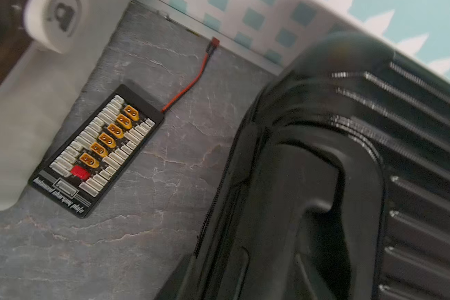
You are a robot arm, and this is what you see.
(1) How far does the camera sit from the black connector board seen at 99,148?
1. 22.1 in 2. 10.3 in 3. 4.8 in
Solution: 2
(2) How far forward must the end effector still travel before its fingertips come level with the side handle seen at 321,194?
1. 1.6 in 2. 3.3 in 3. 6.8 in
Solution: 1
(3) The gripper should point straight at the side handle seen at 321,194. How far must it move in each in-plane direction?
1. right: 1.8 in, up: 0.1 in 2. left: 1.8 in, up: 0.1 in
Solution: 1
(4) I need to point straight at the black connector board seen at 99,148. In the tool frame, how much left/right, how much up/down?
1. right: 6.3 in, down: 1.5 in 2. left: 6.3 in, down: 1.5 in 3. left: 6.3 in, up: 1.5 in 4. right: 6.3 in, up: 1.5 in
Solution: 2
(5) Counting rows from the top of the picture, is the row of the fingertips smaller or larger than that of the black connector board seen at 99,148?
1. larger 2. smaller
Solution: 1
